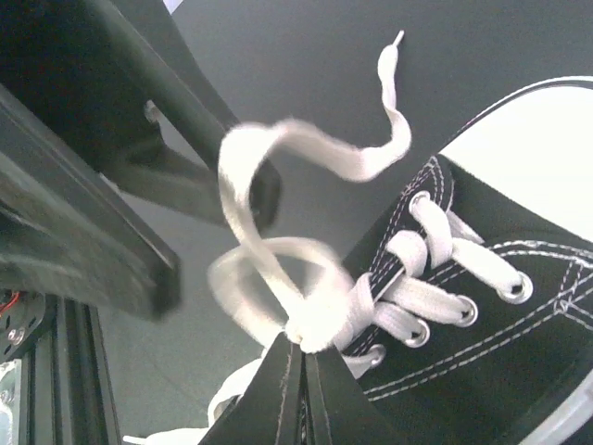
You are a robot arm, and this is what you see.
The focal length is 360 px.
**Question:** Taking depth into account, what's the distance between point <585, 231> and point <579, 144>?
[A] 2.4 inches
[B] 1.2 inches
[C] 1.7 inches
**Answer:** [B] 1.2 inches

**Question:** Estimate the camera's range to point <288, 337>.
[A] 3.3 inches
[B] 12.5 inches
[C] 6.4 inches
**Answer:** [A] 3.3 inches

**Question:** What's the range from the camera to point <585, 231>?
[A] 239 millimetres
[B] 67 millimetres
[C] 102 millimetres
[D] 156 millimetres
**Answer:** [C] 102 millimetres

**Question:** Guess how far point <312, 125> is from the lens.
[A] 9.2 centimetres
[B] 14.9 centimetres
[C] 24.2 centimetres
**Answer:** [C] 24.2 centimetres

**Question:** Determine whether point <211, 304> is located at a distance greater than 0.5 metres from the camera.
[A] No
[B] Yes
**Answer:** [A] No

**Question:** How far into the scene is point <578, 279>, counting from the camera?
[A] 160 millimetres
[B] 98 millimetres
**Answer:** [B] 98 millimetres

